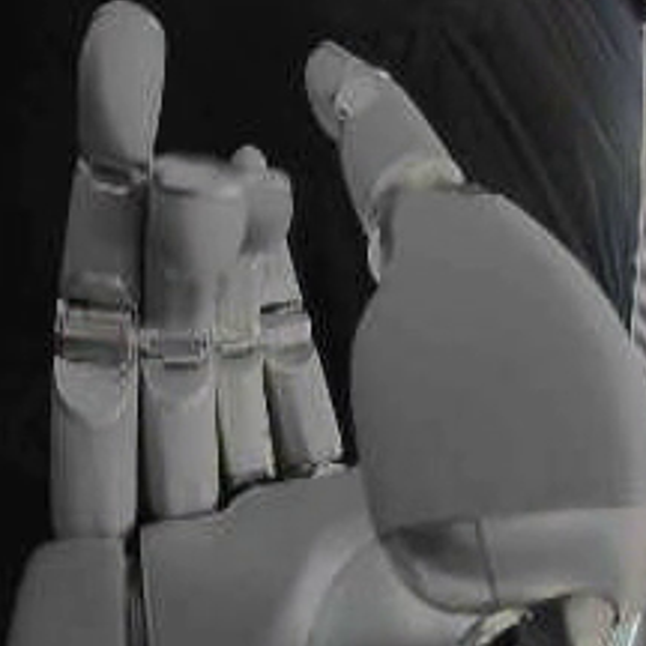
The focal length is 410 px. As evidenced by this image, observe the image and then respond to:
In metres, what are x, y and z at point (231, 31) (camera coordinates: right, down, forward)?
(-0.152, -0.370, 0.569)

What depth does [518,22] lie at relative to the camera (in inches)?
38.95

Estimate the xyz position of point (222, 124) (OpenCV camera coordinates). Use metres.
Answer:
(-0.151, -0.231, 0.557)

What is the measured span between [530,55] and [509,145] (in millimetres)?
343

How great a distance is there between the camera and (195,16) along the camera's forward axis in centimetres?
53.6

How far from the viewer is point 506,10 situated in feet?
3.156

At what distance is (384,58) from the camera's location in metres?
0.722

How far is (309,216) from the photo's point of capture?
0.619 metres

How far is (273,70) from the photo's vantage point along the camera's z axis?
1.984 ft

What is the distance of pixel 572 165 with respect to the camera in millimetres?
1064

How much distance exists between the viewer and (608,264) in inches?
44.43

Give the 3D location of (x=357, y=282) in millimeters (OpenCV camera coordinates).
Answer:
(55, -52, 648)

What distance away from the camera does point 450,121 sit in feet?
2.627
